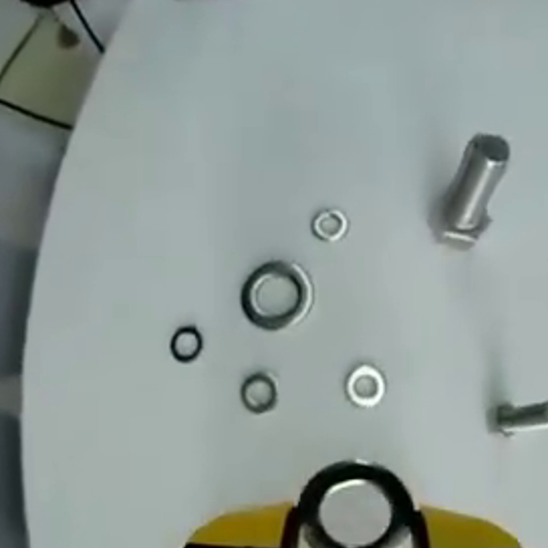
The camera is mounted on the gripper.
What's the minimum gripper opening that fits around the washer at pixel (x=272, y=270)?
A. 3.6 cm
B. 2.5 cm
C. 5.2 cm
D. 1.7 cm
A
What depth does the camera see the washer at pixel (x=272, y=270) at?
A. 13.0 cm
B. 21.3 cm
B
